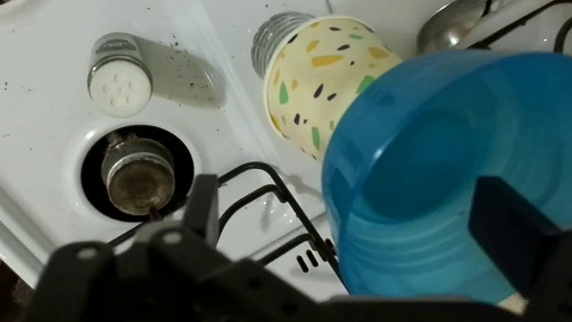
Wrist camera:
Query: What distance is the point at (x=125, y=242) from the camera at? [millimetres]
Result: 448
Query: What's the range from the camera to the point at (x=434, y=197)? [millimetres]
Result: 232
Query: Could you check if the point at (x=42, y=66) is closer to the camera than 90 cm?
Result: Yes.
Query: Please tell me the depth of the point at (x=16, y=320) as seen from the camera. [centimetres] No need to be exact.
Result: 59
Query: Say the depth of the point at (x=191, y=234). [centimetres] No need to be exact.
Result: 12
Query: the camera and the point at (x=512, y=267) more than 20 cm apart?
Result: No.
